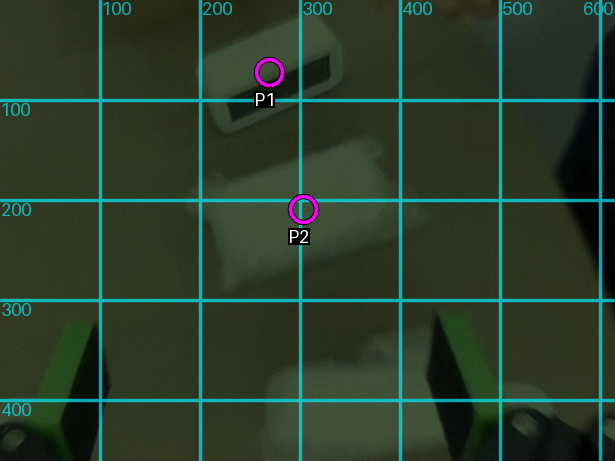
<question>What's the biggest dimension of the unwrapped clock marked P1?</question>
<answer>13.6 cm.</answer>
